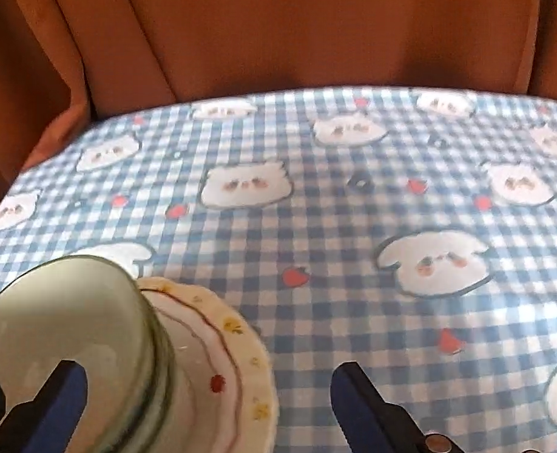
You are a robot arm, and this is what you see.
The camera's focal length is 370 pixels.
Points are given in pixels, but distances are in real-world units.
dist the spot at 337,2 to the spot at 455,169: 27 centimeters
the spot at 455,169 vs the spot at 247,393 nearer: the spot at 247,393
farther item, the spot at 295,420 vs the spot at 331,176: the spot at 331,176
camera depth of the spot at 337,2: 45 centimeters
the spot at 433,142 distance from viewpoint: 45 centimeters
the spot at 59,123 depth: 49 centimeters
